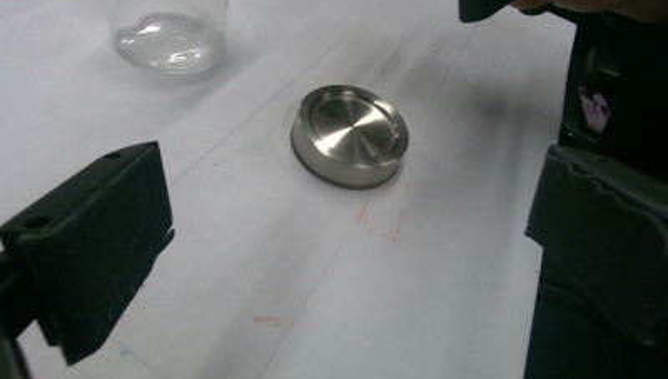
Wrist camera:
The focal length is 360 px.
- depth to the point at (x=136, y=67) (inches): 9
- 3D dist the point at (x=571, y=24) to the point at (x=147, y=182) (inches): 23
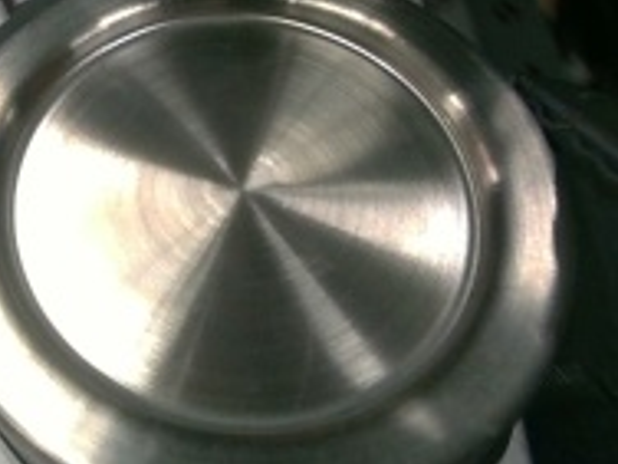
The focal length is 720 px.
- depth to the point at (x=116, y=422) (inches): 3
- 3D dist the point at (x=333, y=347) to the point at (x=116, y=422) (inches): 1
